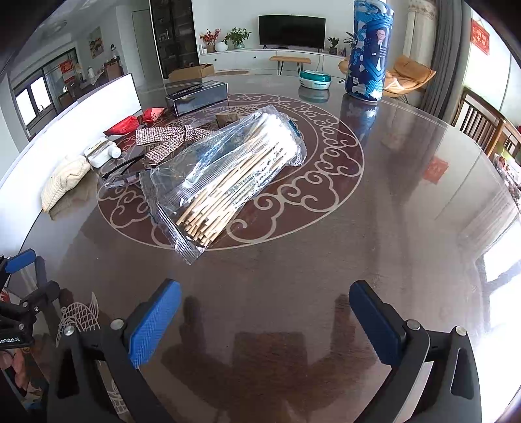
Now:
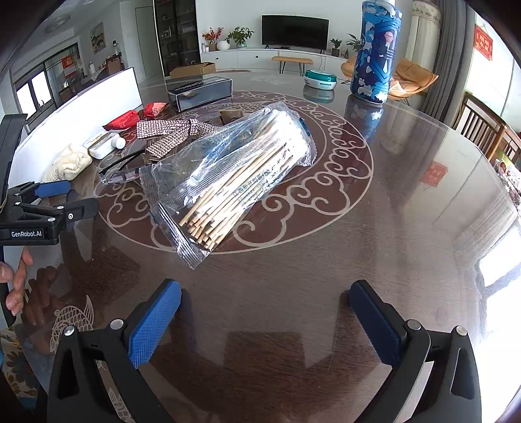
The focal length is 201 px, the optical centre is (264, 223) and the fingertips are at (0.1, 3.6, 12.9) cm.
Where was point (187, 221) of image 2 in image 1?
[183, 220]
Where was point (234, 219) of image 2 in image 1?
[227, 218]
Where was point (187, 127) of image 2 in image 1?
[182, 133]
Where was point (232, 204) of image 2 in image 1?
[224, 203]
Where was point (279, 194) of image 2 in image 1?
[270, 193]
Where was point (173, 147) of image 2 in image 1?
[170, 152]
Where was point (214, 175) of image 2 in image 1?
[207, 178]
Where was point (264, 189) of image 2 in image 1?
[254, 189]
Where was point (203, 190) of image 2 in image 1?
[197, 191]
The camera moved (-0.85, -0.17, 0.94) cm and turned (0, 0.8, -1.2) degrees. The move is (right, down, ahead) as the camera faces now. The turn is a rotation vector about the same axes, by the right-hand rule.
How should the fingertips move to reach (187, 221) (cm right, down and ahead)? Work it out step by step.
Match in image 1: (183, 220)
Lens distortion: small
Without the rotation = (183, 220) rotated by (0, -0.8, 1.2) degrees = (180, 218)
Shift in x = 180 - 187 = -7 px, too small to triangulate
Estimated depth ~ 11.9 cm
Right of the camera ~ -4.8 cm
Down from the camera ~ -0.1 cm
Offset = (right, down, depth) - fingertips = (-4.8, -0.1, 11.9) - (0.1, 3.6, 12.9) = (-4.9, -3.7, -1.0) cm
Would closing now pinch that exact spot? no
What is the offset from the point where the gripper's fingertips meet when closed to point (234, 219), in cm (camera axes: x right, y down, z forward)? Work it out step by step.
Match in image 1: (227, 218)
Lens distortion: small
Without the rotation = (227, 218) rotated by (0, -0.8, 1.2) degrees = (224, 217)
Shift in x = 224 - 234 = -10 px
Pixels from centre = 224 - 264 = -40 px
Depth = (focal length * move right - pixels from centre * move ahead) / shift = (201 * (-0.85) - (-40) * 0.94) / (-10) = (-170.85 - (-37.6)) / (-10) = -133.25 / (-10) = 13.3 cm
Right of the camera = (x - centre x) * depth / focal length = (234 - 264) * 13.3 / 201 = -2.0 cm
Down from the camera = (y - centre y) * depth / focal length = (219 - 223) * 13.3 / 201 = -0.3 cm
Offset = (right, down, depth) - fingertips = (-2.0, -0.3, 13.3) - (0.1, 3.6, 12.9) = (-2.1, -3.9, 0.4) cm
Would closing now pinch that exact spot? no
